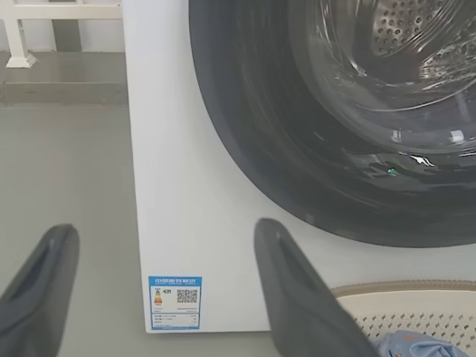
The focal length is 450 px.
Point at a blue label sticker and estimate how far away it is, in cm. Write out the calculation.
Location: (173, 290)
Edges: (148, 303), (201, 303)
Span in pixels = 201 - 148 = 53 px
Physical span ≈ 6.3 cm
Depth = focal length * physical span / span in pixels = 450 * 6.3 / 53 = 53.5 cm
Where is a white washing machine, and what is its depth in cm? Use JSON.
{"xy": [438, 25], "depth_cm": 42.2}
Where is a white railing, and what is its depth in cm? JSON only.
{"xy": [8, 12], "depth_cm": 107.0}
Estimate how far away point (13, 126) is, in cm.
104.7
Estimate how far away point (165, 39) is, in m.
0.38
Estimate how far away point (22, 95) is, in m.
1.10
